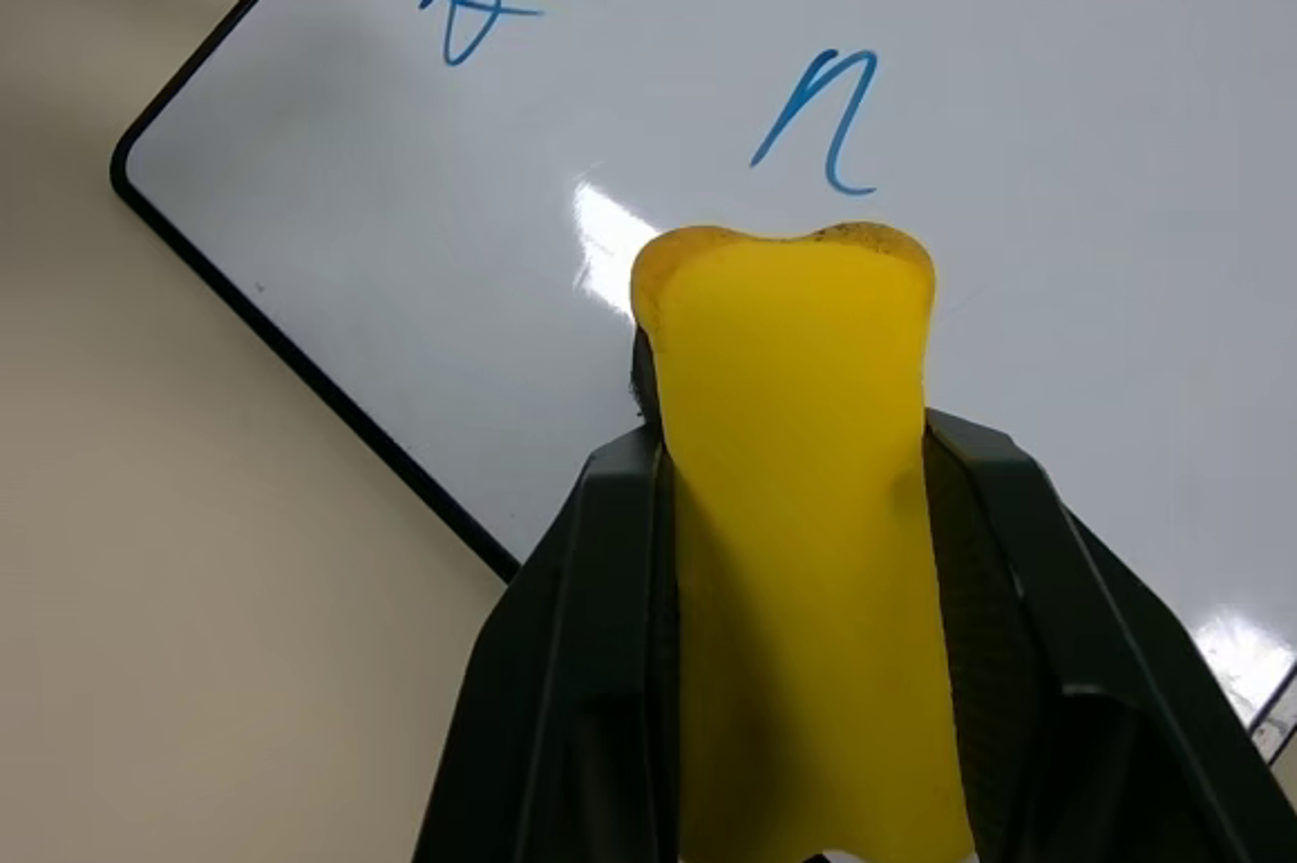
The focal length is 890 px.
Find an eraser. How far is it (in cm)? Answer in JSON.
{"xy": [797, 504], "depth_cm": 9.0}
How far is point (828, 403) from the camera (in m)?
0.091
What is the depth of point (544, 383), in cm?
18.4
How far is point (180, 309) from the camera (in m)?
0.207
